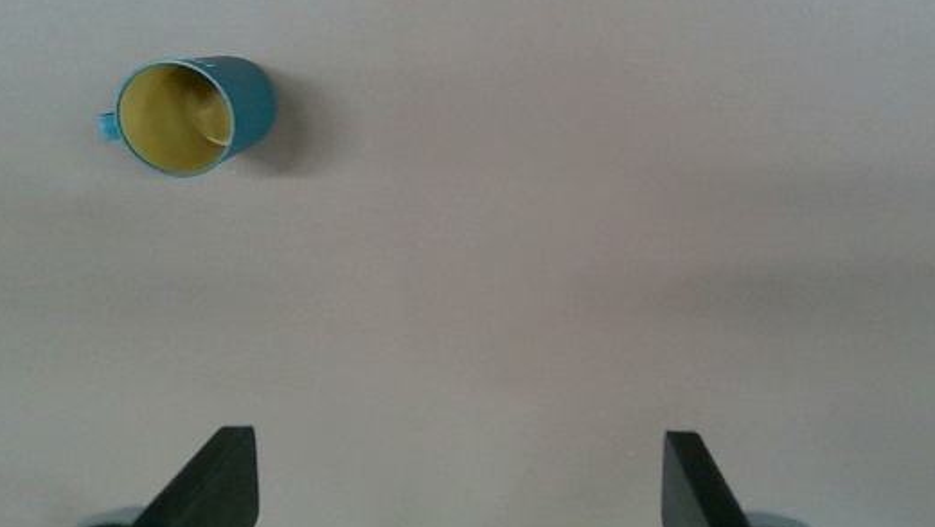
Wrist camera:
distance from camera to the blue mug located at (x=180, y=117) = 551 mm
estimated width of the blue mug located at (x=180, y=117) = 114 mm
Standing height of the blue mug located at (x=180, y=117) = 90 mm
